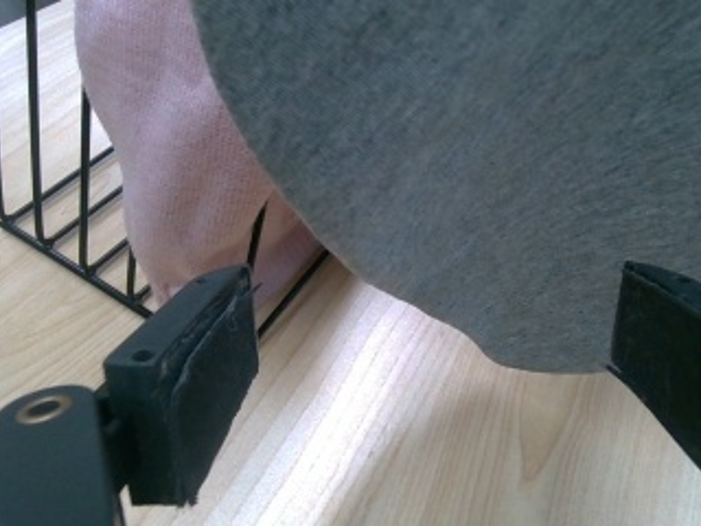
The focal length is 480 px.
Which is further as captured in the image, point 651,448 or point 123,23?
point 651,448

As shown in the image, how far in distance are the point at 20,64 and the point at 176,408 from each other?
399mm

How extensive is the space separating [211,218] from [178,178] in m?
0.019

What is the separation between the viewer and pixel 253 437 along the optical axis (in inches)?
8.32

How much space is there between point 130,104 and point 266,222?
0.079m

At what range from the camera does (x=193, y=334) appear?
0.077 m

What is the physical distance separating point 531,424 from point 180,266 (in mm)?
170

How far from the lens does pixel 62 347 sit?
0.766ft

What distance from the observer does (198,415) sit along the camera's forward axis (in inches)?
2.96

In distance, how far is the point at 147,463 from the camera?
0.068 metres

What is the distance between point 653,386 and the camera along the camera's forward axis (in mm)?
83

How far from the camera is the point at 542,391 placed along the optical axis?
8.96 inches

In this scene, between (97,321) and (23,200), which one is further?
(23,200)

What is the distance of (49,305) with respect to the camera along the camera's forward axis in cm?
24.6

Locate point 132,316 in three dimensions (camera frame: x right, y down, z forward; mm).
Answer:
(-108, 27, 244)

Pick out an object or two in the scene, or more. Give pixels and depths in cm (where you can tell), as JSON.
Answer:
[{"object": "rack wires", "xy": [40, 207]}, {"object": "pink cloth", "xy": [191, 187], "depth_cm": 15.9}, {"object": "grey cloth", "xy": [531, 165]}]

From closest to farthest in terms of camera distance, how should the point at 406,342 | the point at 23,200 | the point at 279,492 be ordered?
the point at 279,492 → the point at 406,342 → the point at 23,200

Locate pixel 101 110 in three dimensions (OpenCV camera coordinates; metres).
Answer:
(-0.081, -0.050, 0.160)
